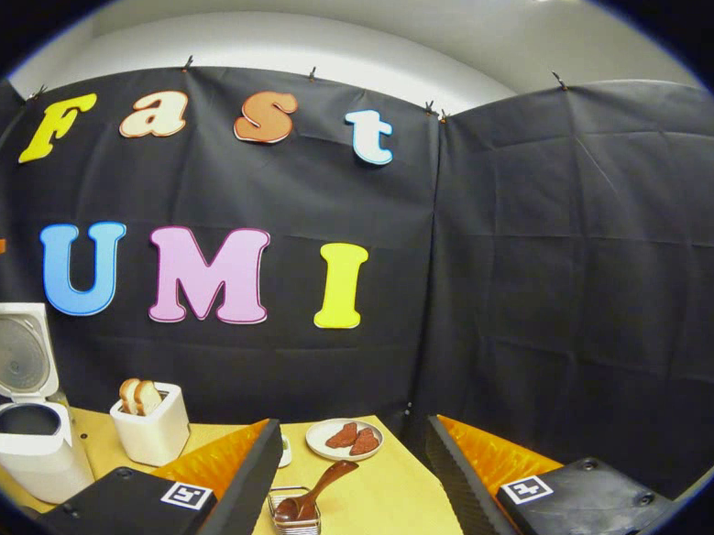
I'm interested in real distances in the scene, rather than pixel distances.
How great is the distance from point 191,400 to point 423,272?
960 millimetres

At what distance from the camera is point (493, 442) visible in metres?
0.096

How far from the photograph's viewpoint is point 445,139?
1.167 meters

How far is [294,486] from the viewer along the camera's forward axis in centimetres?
42.5

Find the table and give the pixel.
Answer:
(386,522)

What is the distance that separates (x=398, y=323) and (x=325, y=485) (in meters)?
0.751

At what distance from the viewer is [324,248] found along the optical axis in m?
0.933

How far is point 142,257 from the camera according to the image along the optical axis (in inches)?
27.40

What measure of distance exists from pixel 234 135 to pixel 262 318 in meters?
0.690

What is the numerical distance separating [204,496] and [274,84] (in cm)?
124.4

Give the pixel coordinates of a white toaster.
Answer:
(152,427)

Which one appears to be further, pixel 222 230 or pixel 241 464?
pixel 222 230

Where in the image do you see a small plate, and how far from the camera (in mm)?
(346, 440), 621 mm

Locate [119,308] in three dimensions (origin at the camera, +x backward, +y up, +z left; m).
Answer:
(-0.653, -0.118, 0.704)

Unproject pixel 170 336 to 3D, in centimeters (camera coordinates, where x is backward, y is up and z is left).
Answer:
(-71.5, -21.9, 55.1)

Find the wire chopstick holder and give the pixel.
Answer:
(297, 528)

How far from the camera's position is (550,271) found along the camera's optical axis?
73.3cm

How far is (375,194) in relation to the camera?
3.365ft

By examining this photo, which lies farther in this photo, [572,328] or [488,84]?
[488,84]

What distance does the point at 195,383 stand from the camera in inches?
28.75

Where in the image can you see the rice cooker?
[28, 412]

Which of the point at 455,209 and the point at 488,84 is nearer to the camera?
the point at 455,209
